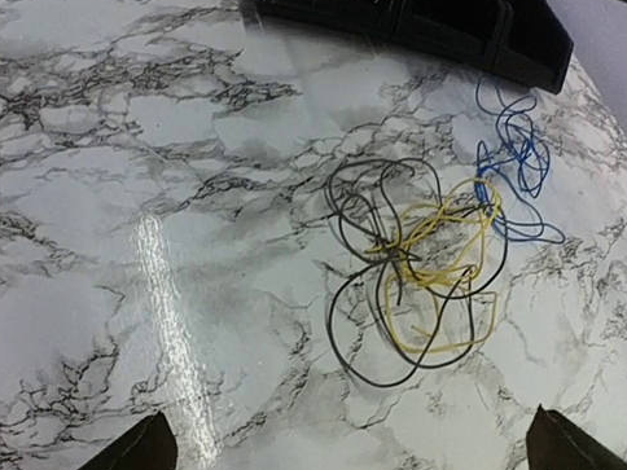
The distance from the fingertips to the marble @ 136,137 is 9 in.
